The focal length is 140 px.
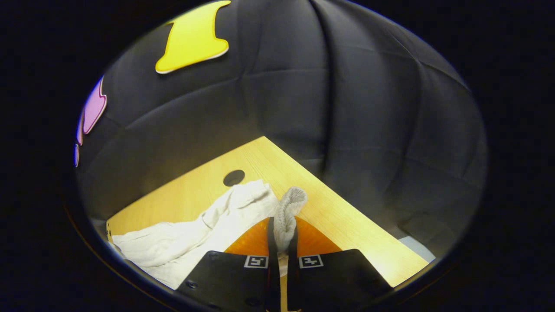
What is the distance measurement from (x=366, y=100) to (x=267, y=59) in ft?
0.95

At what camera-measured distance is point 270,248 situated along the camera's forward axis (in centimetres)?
7.6

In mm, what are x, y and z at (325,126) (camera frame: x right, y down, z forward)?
(147, -117, 402)

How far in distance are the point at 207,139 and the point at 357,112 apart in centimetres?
41.8

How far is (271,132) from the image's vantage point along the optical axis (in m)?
0.39

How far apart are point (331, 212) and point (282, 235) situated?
0.324 feet

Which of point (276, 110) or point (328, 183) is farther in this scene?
point (328, 183)

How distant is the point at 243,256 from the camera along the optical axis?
0.203ft

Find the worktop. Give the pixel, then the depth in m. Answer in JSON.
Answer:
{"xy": [347, 225], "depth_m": 0.145}

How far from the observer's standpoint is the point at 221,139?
0.33 metres

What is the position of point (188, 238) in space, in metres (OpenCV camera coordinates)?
(-0.136, 0.136, 0.145)

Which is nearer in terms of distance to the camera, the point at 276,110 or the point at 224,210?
the point at 224,210

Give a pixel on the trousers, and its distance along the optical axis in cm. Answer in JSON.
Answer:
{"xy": [182, 247], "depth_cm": 12.9}

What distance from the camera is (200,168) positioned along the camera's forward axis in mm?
325

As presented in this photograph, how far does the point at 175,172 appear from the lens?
0.31m

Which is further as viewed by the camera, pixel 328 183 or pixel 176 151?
pixel 328 183

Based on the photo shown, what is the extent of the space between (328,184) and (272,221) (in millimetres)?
428

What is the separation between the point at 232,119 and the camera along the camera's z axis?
31.0 centimetres

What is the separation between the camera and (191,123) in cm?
25.9

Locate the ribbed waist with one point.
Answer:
[288,212]
